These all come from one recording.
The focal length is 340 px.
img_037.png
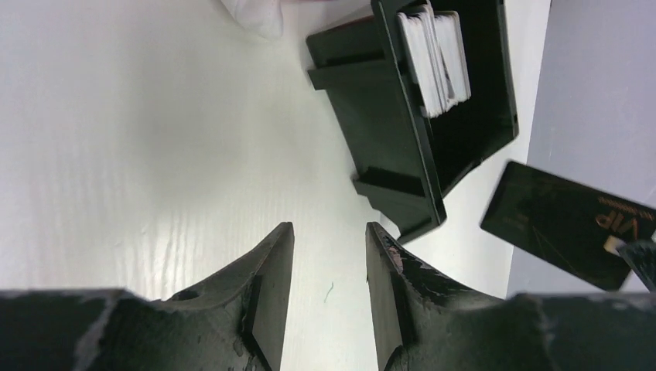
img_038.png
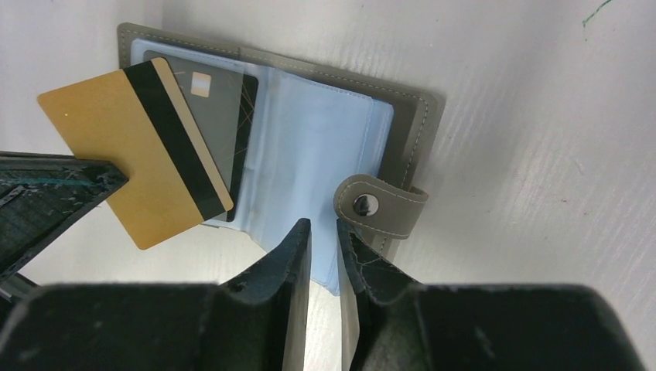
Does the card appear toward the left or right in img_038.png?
left

